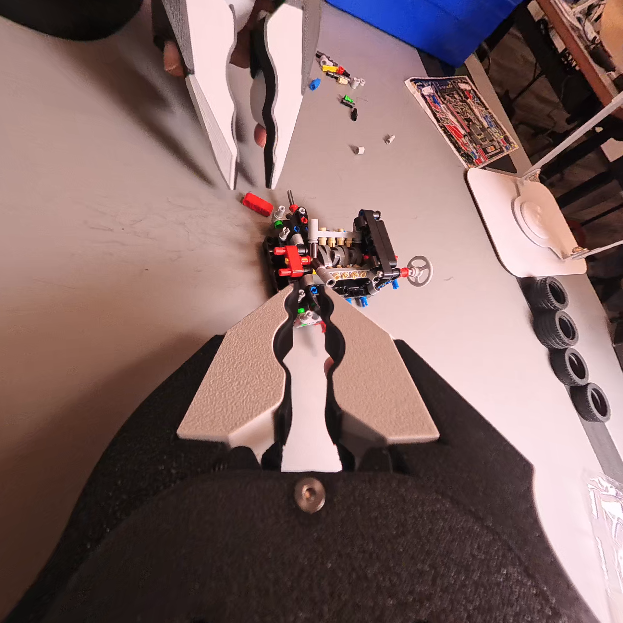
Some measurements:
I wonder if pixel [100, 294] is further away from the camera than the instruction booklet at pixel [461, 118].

no

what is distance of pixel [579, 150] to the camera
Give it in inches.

About 55.2in from the camera.

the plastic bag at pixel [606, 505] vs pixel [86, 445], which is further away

Farther: the plastic bag at pixel [606, 505]

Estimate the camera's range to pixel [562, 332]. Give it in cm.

It's about 28.9cm away.

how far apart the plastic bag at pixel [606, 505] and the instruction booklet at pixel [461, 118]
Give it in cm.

About 52.3cm, straight-line.

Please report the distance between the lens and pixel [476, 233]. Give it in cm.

It's roughly 32.8cm from the lens.

